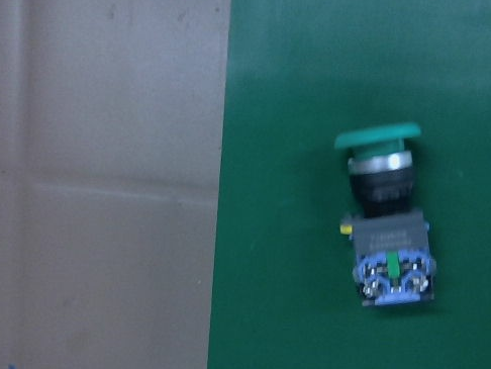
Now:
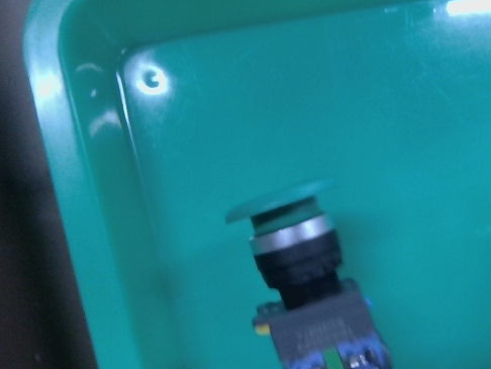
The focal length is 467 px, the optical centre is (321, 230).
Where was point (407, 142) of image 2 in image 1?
out of view
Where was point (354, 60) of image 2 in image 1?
out of view
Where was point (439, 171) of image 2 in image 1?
out of view
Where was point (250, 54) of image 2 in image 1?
out of view
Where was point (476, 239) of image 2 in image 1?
out of view
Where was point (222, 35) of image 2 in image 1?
out of view
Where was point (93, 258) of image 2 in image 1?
out of view
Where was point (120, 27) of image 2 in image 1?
out of view
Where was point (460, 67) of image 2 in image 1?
out of view
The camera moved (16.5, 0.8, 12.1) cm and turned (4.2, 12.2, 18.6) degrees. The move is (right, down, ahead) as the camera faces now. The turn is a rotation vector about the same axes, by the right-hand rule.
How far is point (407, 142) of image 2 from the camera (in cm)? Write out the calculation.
Same point in image 1: out of view, so can't triangulate
Estimated depth ≈ 21.1 cm
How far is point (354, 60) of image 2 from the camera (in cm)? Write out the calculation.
Same point in image 1: out of view, so can't triangulate
Estimated depth ≈ 20.6 cm
